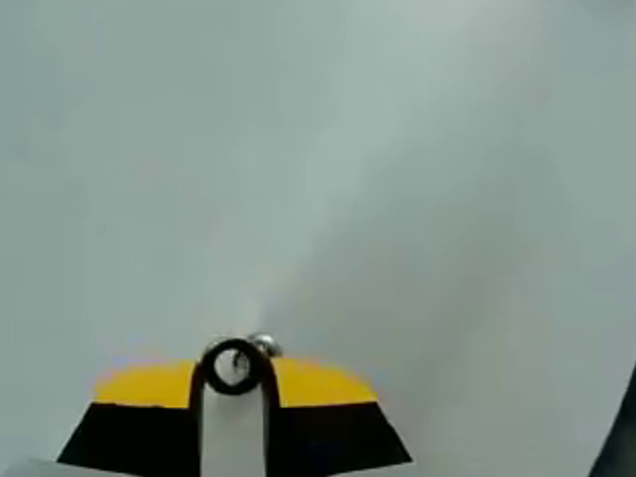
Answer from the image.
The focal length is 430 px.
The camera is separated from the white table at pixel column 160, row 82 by 0.217 m.
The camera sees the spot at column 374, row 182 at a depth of 0.211 m.
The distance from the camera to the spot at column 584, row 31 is 0.244 m.
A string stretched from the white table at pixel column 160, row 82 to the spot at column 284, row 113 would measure 0.073 m.
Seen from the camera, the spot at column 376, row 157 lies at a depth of 0.214 m.
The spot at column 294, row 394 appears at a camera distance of 0.092 m.
